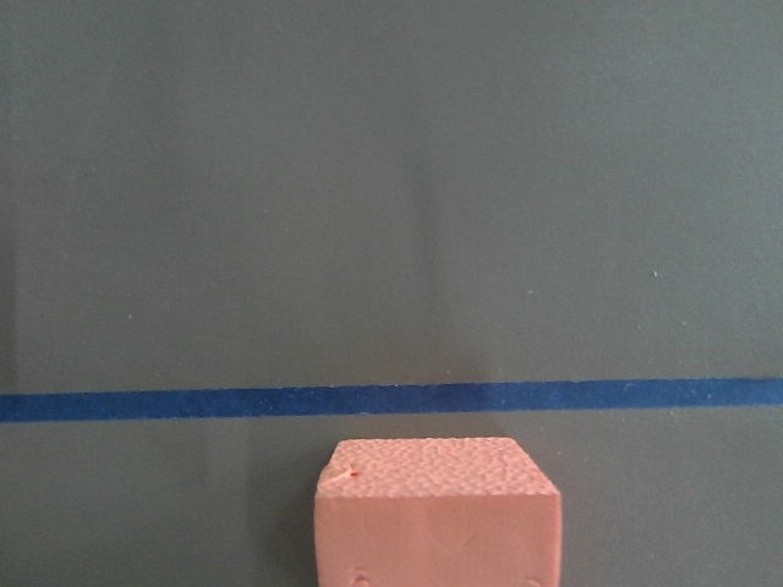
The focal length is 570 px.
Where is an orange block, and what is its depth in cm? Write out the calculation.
Pixel: (422, 513)
Opposite edges: (315, 512), (560, 512)
Apparent span = 560 - 315 = 245 px
Physical span ≈ 5.9 cm
Distance from the camera = focal length * physical span / apparent span = 570 * 5.9 / 245 = 13.7 cm
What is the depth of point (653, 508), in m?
0.193
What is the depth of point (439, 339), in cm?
19.7
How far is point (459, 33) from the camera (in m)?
0.202
